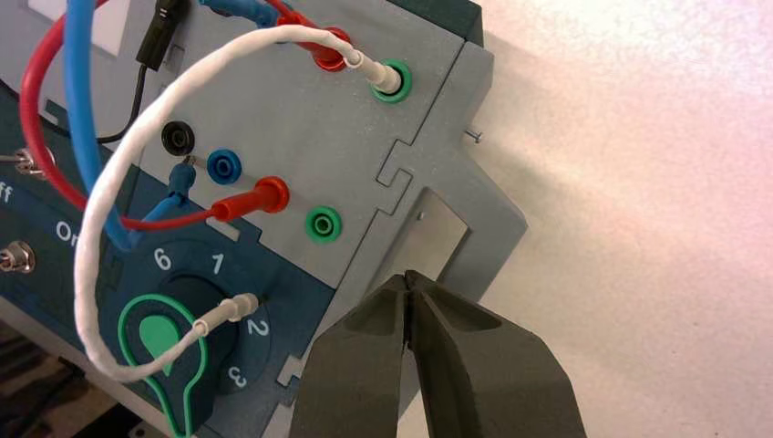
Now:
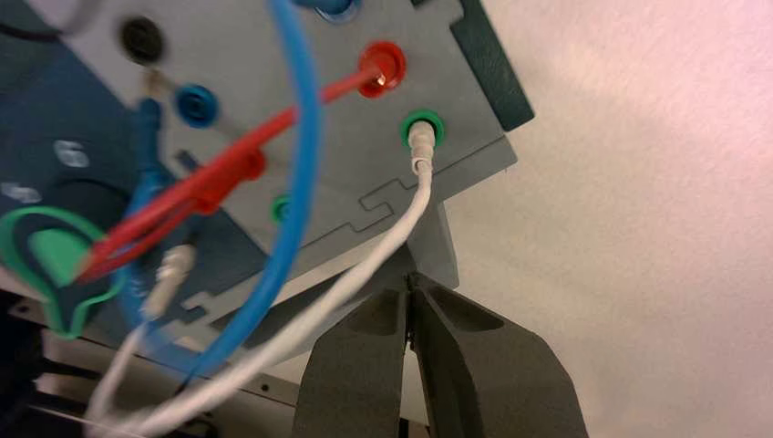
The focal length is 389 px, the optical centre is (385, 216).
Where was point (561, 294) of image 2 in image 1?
out of view
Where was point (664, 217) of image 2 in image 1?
out of view
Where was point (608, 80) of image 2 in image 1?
out of view
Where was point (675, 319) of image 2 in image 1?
out of view
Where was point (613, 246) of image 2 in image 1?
out of view
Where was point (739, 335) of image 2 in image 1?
out of view
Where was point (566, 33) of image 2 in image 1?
out of view
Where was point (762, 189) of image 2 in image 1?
out of view
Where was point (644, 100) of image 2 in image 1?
out of view
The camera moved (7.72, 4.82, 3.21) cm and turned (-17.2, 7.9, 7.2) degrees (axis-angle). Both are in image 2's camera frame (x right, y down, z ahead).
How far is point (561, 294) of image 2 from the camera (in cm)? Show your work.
In image 1: out of view, so can't triangulate
Estimated depth ≈ 25.7 cm
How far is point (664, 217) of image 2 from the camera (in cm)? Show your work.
In image 1: out of view, so can't triangulate
Estimated depth ≈ 22.4 cm
